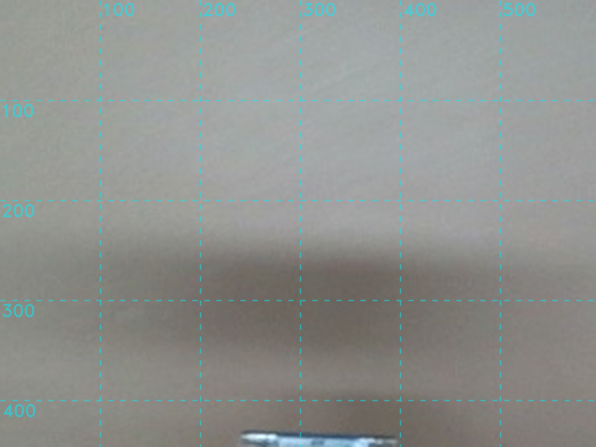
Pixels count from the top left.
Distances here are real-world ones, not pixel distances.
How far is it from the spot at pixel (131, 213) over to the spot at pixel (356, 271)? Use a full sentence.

The segment joining the spot at pixel (131, 213) and the spot at pixel (356, 271) has a length of 72 millimetres.

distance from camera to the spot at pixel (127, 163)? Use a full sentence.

From the viewpoint of this photo, the spot at pixel (127, 163) is 268 millimetres away.

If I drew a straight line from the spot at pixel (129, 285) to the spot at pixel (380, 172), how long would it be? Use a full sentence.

distance from the spot at pixel (129, 285) to the spot at pixel (380, 172) is roughly 86 millimetres

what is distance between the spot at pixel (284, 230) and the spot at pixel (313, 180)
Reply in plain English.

Straight-line distance, the spot at pixel (284, 230) to the spot at pixel (313, 180): 18 millimetres.

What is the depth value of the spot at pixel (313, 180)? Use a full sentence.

Along the camera's viewing axis, the spot at pixel (313, 180) is 265 millimetres out.

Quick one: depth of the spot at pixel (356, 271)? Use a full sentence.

Relative to the camera, the spot at pixel (356, 271) sits at a depth of 265 millimetres.

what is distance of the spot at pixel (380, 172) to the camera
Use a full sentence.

From the lens, the spot at pixel (380, 172) is about 264 millimetres away.

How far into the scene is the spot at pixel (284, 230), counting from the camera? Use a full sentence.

The spot at pixel (284, 230) has a depth from the camera of 266 millimetres.

